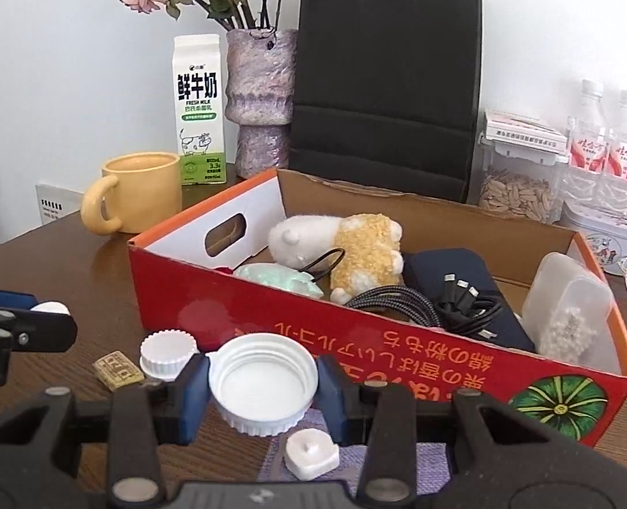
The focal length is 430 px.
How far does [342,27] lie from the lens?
521 mm

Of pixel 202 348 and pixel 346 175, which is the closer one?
pixel 202 348

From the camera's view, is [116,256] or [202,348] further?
[116,256]

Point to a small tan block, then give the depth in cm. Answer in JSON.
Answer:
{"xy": [116, 371], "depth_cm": 24.4}

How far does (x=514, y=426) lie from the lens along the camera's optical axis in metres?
0.08

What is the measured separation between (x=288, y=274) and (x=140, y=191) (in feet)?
0.84

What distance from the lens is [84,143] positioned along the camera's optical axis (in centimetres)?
98.4

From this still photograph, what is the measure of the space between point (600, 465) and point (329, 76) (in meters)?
0.57

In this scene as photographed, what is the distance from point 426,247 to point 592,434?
265mm

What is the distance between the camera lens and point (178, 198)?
19.22 inches

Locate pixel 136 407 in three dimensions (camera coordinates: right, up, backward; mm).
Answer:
(-35, -31, -77)

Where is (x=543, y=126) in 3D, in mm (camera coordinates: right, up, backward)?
(288, 157, -461)

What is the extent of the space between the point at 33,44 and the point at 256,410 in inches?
51.90

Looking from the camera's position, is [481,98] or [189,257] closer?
[189,257]

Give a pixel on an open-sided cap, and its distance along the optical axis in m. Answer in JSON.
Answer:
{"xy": [263, 379], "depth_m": 0.143}

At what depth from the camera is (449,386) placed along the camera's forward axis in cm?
21.7

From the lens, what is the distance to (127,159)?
49.5 centimetres

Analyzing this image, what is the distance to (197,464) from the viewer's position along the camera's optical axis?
202 mm

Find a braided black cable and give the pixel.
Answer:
(401, 300)

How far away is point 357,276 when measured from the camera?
0.32 metres
